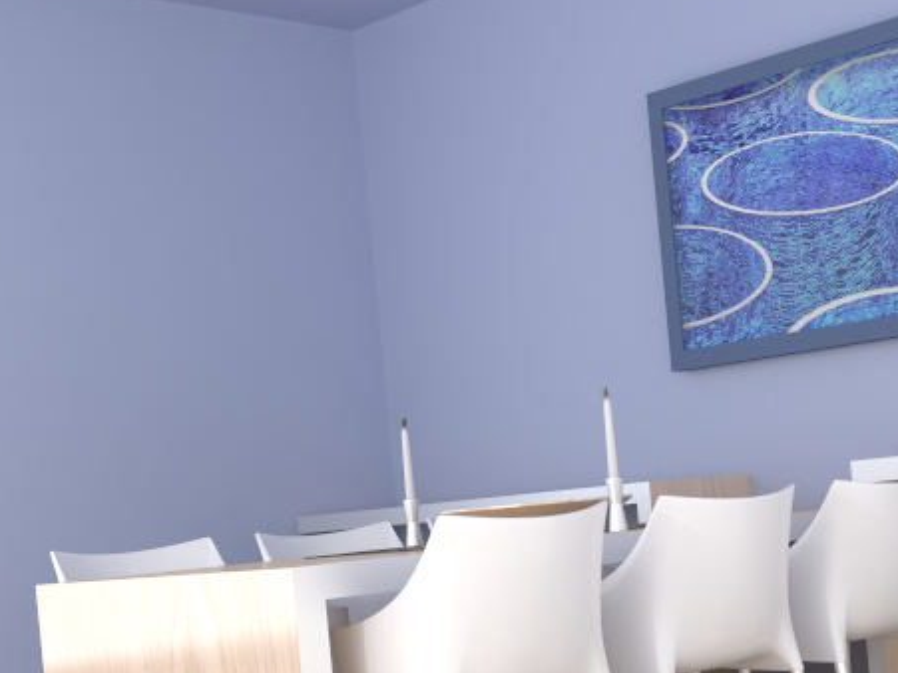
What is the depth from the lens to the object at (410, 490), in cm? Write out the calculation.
Opposite edges: (407, 418), (413, 547)
Actual size across the view ≈ 33.6 cm
Size in pixels = √((413 − 407)² + (547 − 418)²) = 129 px
Focal length ≈ 1770 px
Distance from the camera = focal length × actual size / size in pixels = 1770 × 33.6 / 129 = 461.0 cm
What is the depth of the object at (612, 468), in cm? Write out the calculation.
Opposite edges: (607, 386), (613, 532)
Actual size across the view ≈ 33.9 cm
Size in pixels = √((613 − 607)² + (532 − 386)²) = 146 px
Distance from the camera = focal length × actual size / size in pixels = 1770 × 33.9 / 146 = 411.0 cm
